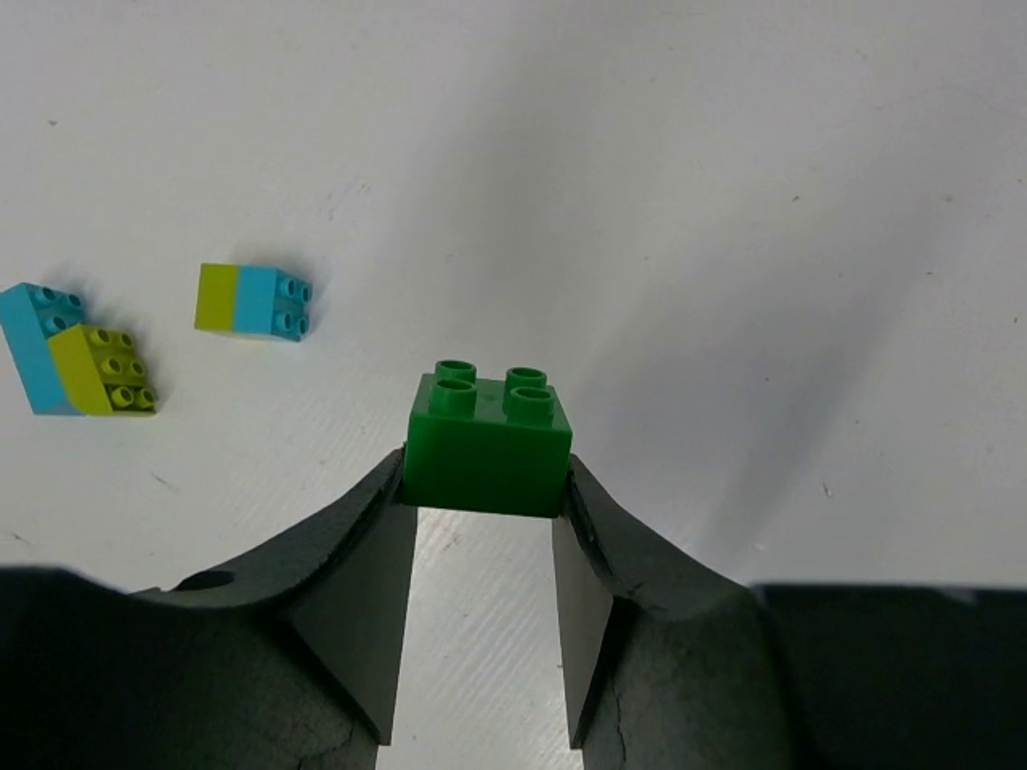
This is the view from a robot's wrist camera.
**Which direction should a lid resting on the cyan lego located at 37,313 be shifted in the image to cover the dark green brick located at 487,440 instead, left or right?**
right

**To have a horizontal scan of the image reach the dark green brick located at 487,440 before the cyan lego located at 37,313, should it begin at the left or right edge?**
right

